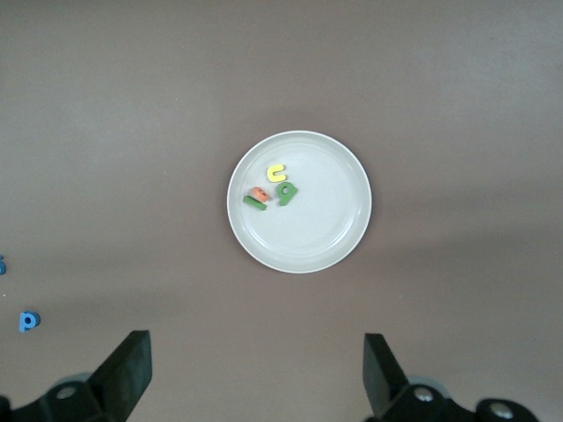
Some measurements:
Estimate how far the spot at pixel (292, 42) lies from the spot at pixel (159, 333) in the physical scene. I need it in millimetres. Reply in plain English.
Best guess: 476 mm.
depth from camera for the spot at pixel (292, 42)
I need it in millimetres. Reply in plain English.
It's roughly 482 mm from the lens.
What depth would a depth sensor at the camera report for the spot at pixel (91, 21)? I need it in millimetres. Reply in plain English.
About 487 mm.
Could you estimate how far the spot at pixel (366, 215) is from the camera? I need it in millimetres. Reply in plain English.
Around 497 mm.
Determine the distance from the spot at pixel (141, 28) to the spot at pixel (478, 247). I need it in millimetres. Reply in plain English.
About 565 mm.
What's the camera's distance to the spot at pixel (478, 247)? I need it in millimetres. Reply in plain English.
It's 521 mm away.
